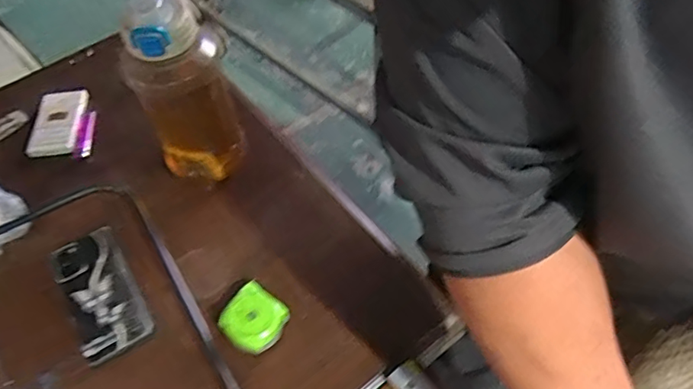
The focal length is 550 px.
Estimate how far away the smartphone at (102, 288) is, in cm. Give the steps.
Edge pixels: (70, 241), (123, 352)
Real size parallel to the image plane ≈ 13.3 cm
Size in the image = √((123 − 70)² + (352 − 241)²) = 123 px
Distance from the camera = focal length × real size ÷ size in the image = 550 × 13.3 ÷ 123 = 59.5 cm
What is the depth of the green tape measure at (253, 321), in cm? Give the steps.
Edge pixels: (274, 295), (233, 345)
Real size parallel to the image plane ≈ 6.5 cm
Size in the image = √((274 − 233)² + (345 − 295)²) = 65 px
Distance from the camera = focal length × real size ÷ size in the image = 550 × 6.5 ÷ 65 = 55.0 cm
